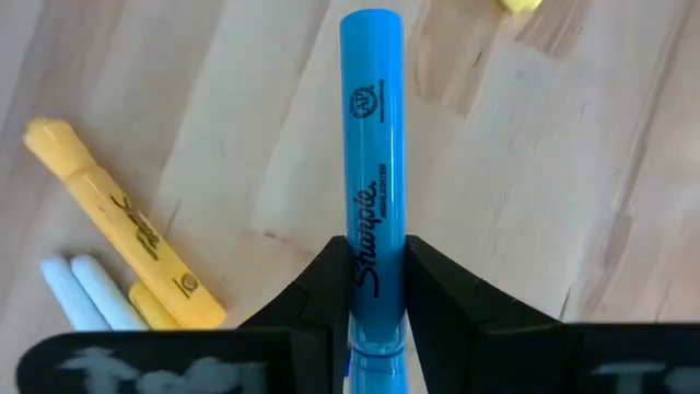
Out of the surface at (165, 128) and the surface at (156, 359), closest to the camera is the surface at (156, 359).
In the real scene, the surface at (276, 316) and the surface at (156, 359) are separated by 1.0 in, point to point.
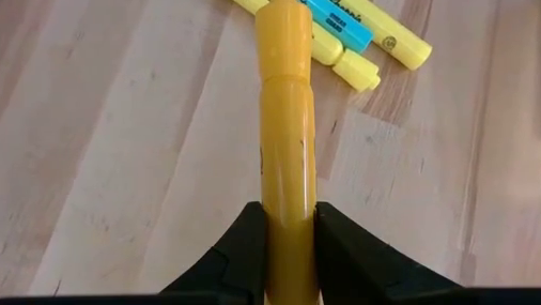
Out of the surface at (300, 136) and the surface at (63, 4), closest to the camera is the surface at (300, 136).
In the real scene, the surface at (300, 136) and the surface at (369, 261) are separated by 1.6 in, point to point.
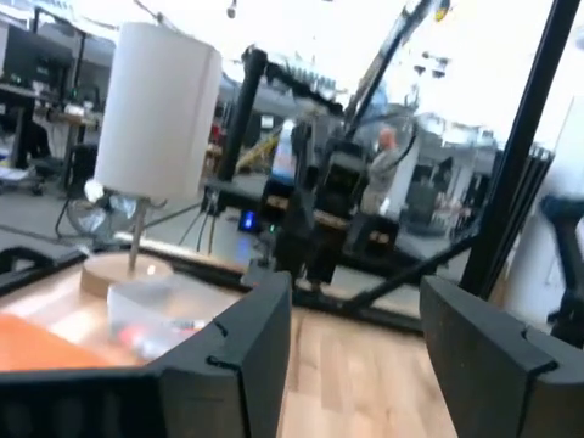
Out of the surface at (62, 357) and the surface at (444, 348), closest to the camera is the surface at (444, 348).
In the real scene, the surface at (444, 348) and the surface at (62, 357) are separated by 15.8 in, point to point.
